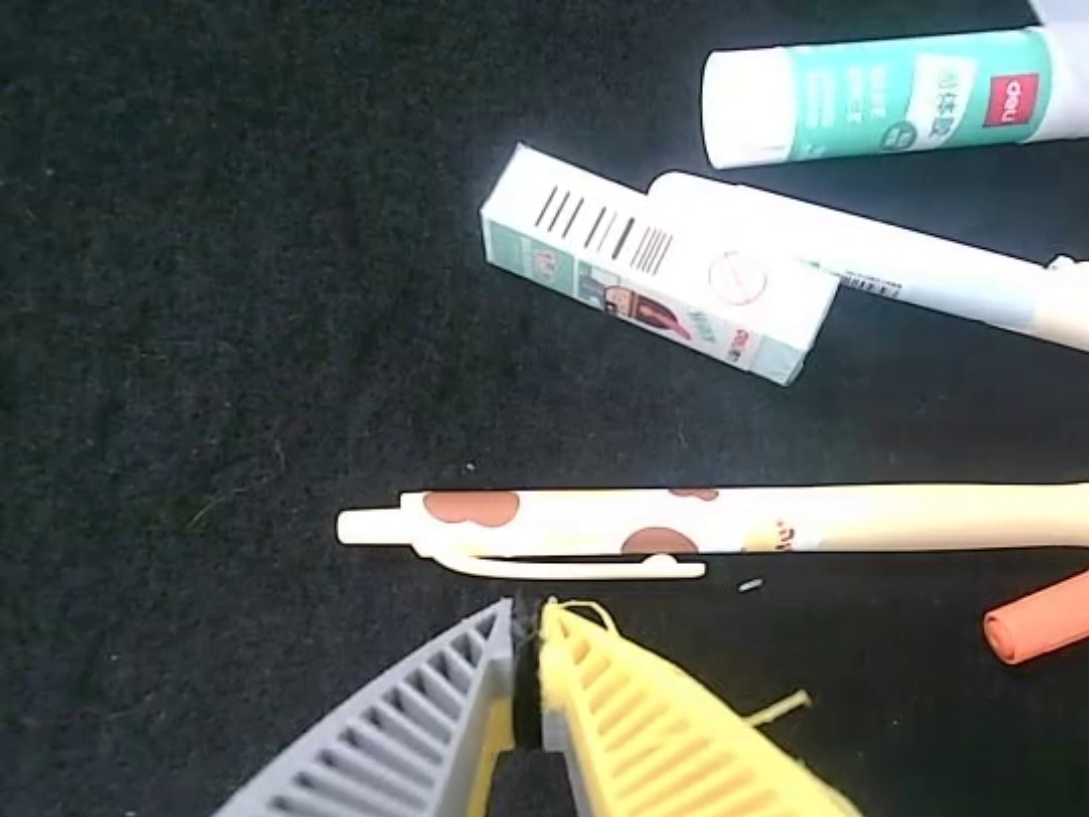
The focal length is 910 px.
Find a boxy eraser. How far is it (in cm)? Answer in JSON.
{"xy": [659, 264], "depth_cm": 16.1}
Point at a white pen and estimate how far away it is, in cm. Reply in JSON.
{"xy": [947, 272], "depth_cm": 16.9}
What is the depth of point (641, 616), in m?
0.16
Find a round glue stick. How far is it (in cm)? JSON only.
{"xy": [886, 97], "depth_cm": 17.4}
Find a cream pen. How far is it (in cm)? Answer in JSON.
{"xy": [806, 516], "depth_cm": 15.5}
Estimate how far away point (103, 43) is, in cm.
18.6
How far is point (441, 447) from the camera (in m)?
0.17
